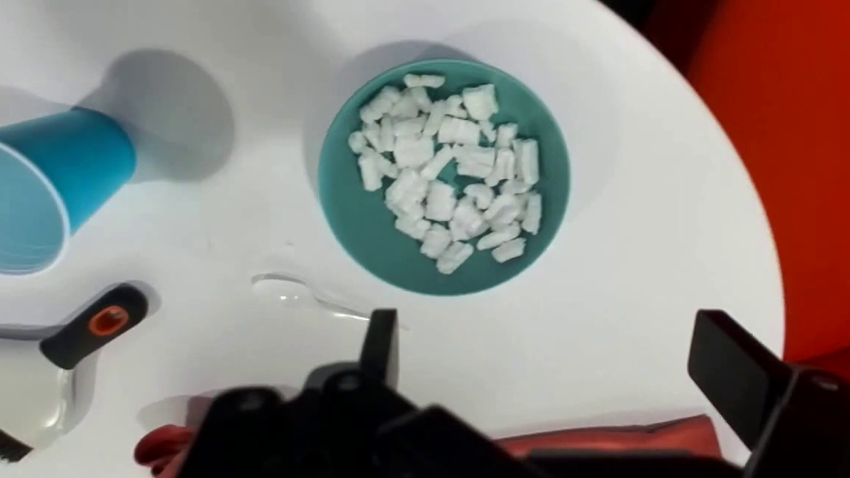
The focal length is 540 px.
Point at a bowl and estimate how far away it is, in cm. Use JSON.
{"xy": [382, 249], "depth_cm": 42.3}
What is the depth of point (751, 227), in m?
0.45
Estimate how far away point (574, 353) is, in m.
0.53
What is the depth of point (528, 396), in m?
0.55
